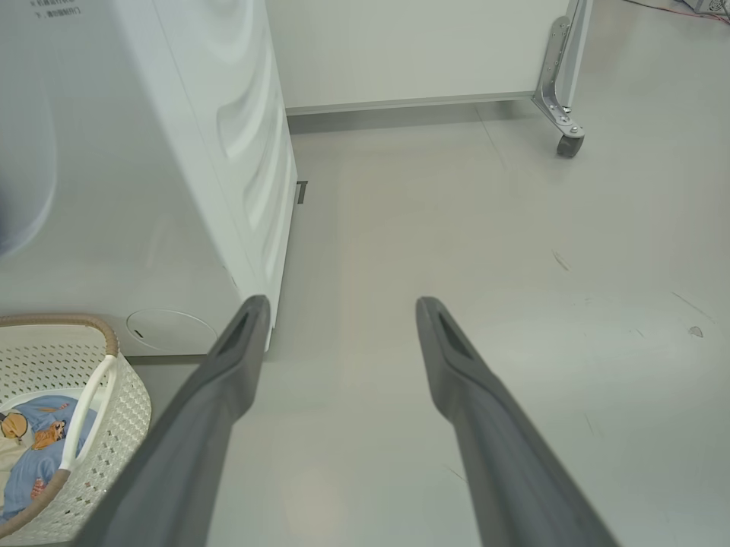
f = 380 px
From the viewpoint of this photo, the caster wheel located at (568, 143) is 800 mm away.
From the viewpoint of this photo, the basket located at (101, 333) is 378 mm away.
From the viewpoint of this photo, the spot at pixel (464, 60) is 806 mm away.
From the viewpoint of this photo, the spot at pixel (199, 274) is 358 mm away.
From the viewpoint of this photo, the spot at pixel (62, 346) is 404 mm away.
